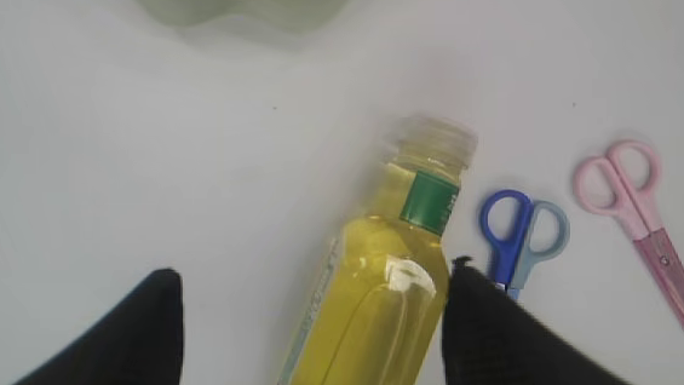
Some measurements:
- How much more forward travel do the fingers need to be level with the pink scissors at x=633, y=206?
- 21.6 cm in the pointing direction.
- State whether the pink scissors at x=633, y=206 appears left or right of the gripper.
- Right, I think.
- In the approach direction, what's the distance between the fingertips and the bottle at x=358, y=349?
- 13.7 cm more.
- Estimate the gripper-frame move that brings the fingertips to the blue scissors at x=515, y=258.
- Shift 12.0 cm to the right, 10.9 cm down and 20.2 cm forward.
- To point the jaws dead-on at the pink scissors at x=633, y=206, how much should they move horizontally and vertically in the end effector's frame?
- In the gripper frame, pointing the fingers straight at the pink scissors at x=633, y=206 calls for a shift of 19.0 cm to the right and 8.2 cm down.
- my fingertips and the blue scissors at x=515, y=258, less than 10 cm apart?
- no
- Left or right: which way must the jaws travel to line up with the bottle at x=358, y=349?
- Right, I think.
